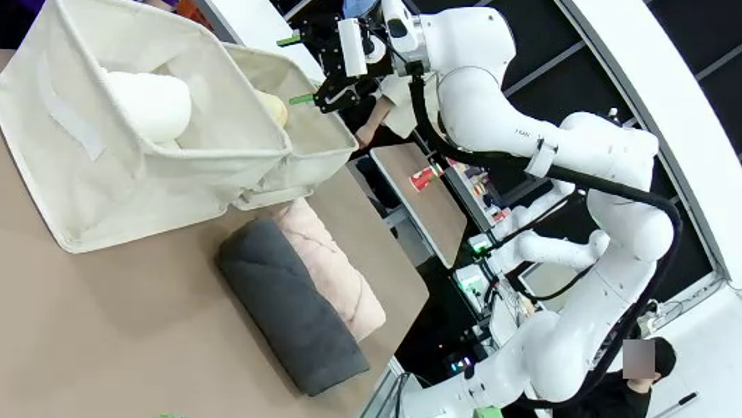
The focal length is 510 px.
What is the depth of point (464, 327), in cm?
206.0
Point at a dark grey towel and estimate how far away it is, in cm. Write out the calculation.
Position in the image: (312, 340)
Edge pixels: (237, 230), (338, 382)
Apparent span = √((338 - 237)² + (382 - 230)²) = 182 px
Actual span ≈ 20.4 cm
Depth = focal length · actual span / apparent span = 510 · 20.4 / 182 = 57.2 cm
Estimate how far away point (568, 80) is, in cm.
378.3
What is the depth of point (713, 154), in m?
3.224
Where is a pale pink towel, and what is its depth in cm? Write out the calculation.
Position in the image: (340, 282)
Edge pixels: (284, 209), (375, 328)
Apparent span = √((375 - 284)² + (328 - 209)²) = 150 px
Actual span ≈ 20.9 cm
Depth = focal length · actual span / apparent span = 510 · 20.9 / 150 = 71.1 cm
